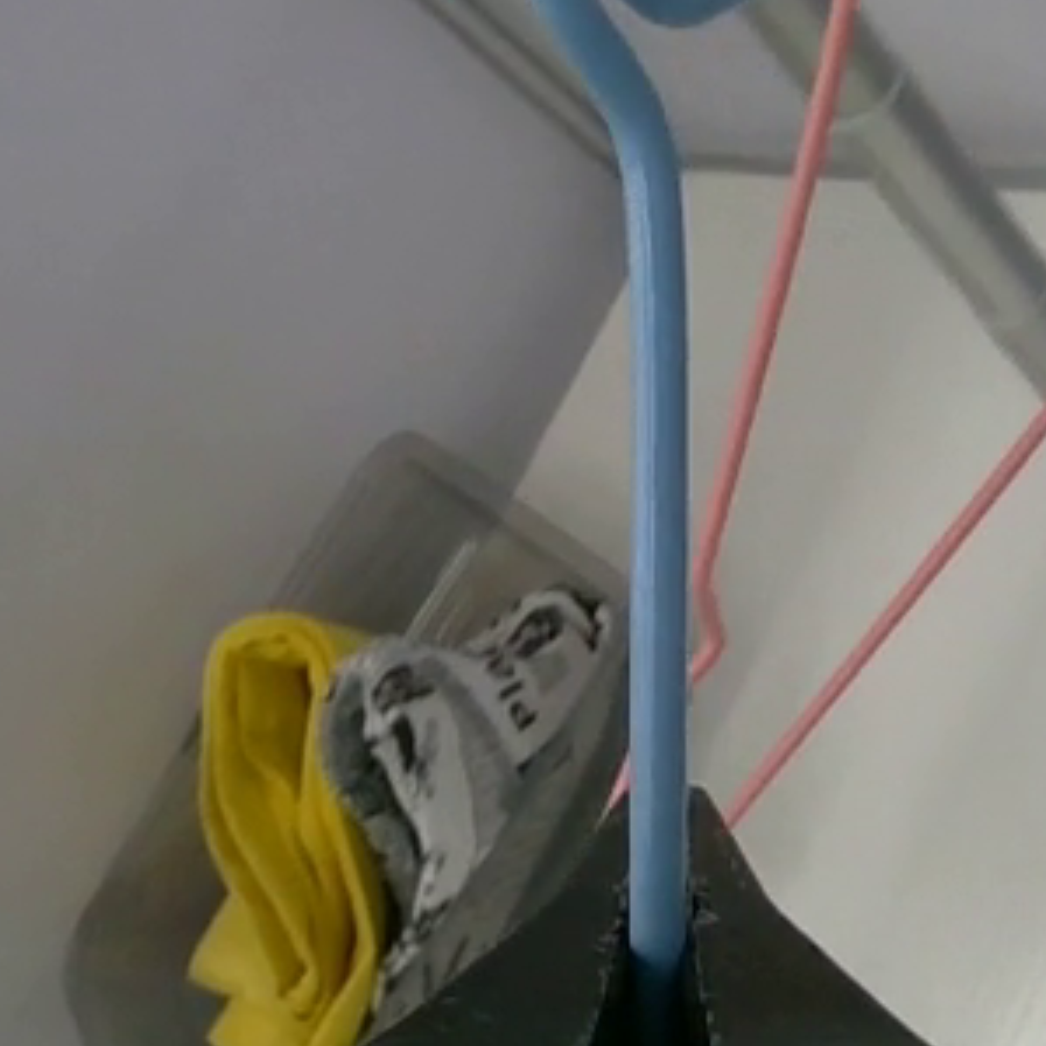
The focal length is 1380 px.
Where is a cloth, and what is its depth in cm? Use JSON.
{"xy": [299, 928], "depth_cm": 65.4}
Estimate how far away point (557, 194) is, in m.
0.957
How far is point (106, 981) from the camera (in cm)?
86.9
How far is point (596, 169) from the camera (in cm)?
97.2
